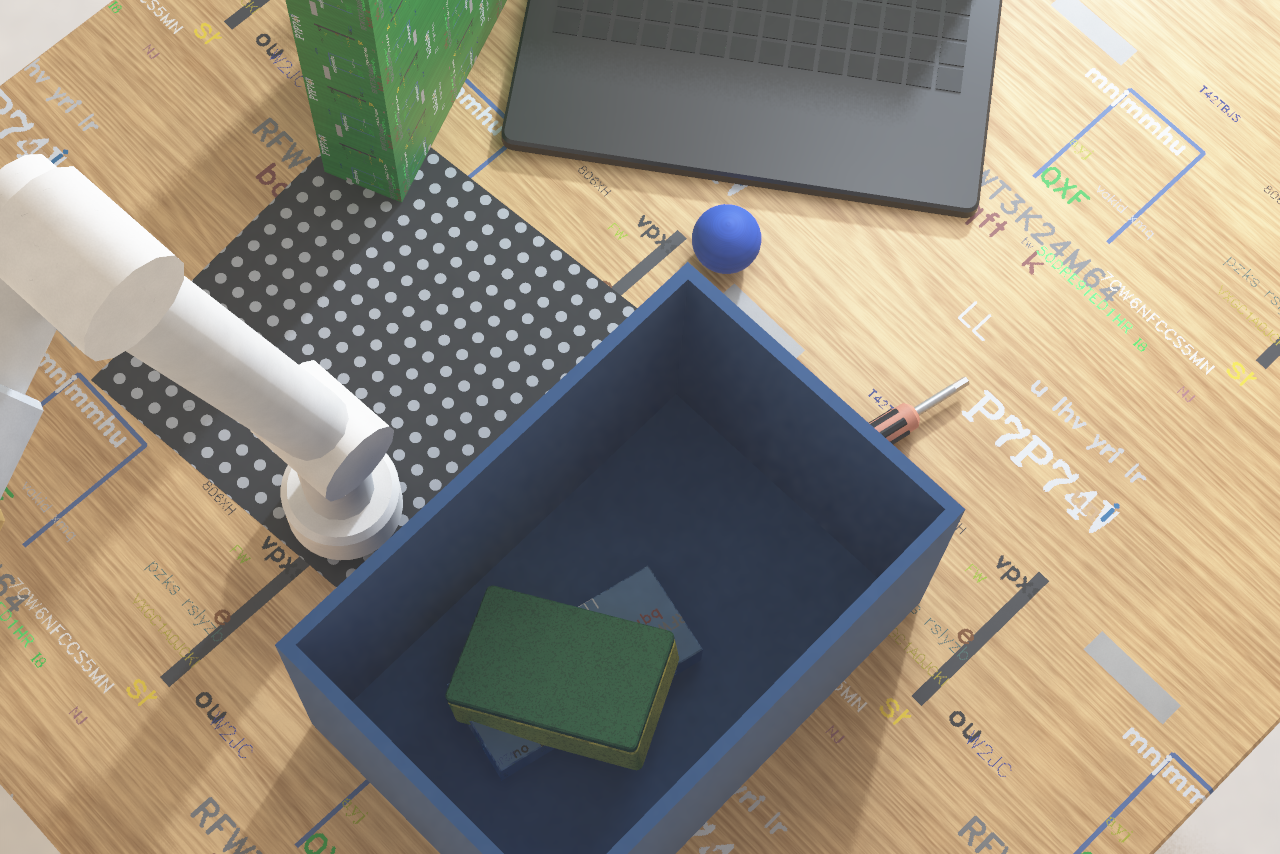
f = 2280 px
### Checking: how far is point (373, 632) from my camera right now? Give it in m. Answer in a sentence.
It's about 1.24 m away.

### Can you tell how far the sponge at (564, 676) is from the camera? Give it in m. Tell me briefly.
1.26 m or so.

### Quick one: depth of the ball at (726, 239)? Give it in m. Tell me briefly.
Maybe 1.38 m.

### What's the straight distance from the sponge at (564, 676) over to the ball at (726, 239)? Give it in m. Tell me briefly.
Around 0.29 m.

### What's the z-distance of point (666, 831) from the camera? Give it in m. Tell me briefly.
Around 1.17 m.

